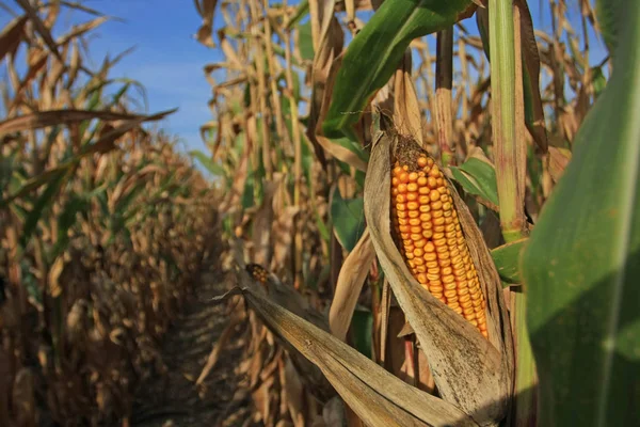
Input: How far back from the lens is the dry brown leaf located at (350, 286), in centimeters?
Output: From the lens, the dry brown leaf located at (350, 286) is about 57.5 cm away.
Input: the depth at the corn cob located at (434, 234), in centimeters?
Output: The range from the camera to the corn cob located at (434, 234) is 44.8 cm.
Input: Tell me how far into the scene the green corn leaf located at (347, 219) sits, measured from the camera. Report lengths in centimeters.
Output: The distance between the lens and the green corn leaf located at (347, 219) is 69.0 cm.
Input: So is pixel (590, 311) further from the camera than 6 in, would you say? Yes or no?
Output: Yes.
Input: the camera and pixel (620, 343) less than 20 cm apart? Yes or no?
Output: No.
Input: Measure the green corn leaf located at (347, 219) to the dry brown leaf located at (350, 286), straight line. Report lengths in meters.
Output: A string stretched from the green corn leaf located at (347, 219) to the dry brown leaf located at (350, 286) would measure 0.130 m.
